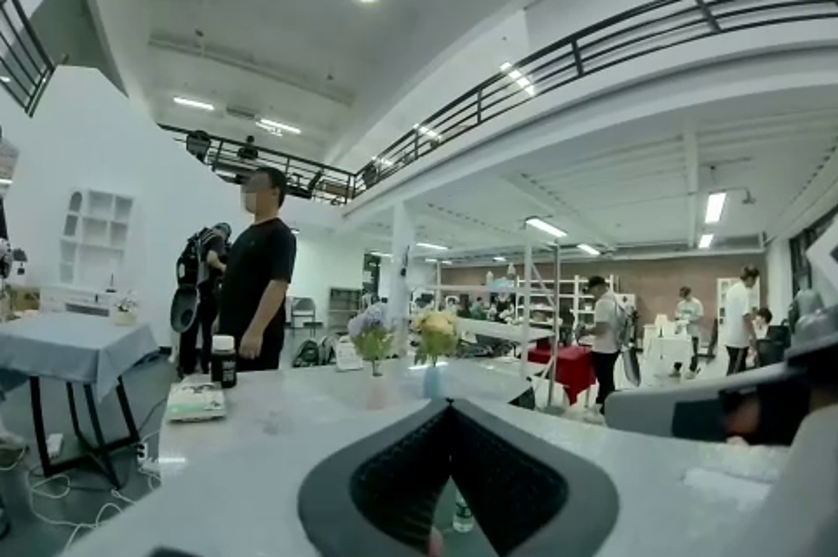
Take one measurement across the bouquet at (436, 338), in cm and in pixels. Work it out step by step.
Actual size: about 16.0 cm
Edges: (436, 312), (436, 362)
Size in pixels = 362 - 312 = 50 px
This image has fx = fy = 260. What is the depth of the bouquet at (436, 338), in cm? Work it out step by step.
Distance from the camera = focal length * actual size / size in pixels = 260 * 16.0 / 50 = 83.2 cm
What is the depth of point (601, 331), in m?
2.452
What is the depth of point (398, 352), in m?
3.411
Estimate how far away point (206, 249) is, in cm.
225.2
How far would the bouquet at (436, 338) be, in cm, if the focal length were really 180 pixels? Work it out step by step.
Distance from the camera = focal length * actual size / size in pixels = 180 * 16.0 / 50 = 57.6 cm
